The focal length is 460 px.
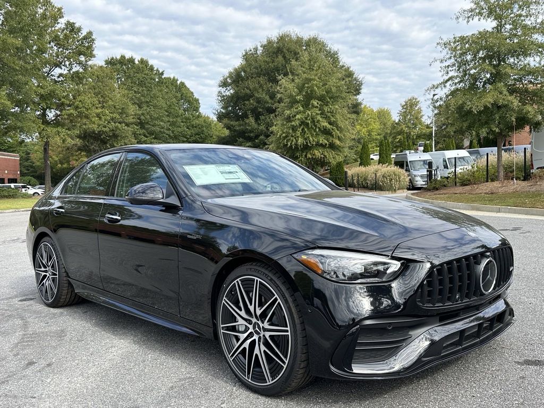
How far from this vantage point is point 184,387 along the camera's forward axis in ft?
9.55

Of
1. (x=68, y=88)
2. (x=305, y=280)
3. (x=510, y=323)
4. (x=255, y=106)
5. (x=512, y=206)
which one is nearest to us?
(x=305, y=280)

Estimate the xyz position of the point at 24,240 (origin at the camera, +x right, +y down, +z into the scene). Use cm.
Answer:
(-542, 81, 1014)

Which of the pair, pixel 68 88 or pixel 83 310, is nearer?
pixel 83 310

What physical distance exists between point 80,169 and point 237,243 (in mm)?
2765

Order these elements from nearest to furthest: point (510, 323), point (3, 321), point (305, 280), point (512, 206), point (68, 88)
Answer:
point (305, 280)
point (510, 323)
point (3, 321)
point (512, 206)
point (68, 88)

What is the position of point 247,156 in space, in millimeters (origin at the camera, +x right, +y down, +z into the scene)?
(-217, -427, 4160)

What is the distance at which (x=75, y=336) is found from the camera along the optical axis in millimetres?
3951

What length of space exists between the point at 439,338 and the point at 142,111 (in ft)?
184

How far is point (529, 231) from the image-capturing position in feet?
29.6

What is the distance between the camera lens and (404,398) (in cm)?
263

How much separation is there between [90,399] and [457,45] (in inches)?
809

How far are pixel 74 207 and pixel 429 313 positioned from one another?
3.42 meters

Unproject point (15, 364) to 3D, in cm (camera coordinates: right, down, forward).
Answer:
(-190, 118, 342)

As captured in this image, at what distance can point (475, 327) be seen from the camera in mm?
2635

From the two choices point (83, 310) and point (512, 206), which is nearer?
point (83, 310)

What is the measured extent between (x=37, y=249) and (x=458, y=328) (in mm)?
4364

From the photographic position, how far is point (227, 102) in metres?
49.9

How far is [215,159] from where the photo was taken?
3.86m

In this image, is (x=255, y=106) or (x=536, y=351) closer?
(x=536, y=351)

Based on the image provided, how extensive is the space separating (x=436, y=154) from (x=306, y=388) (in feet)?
98.1

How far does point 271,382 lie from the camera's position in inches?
105

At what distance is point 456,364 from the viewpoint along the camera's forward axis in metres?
3.03
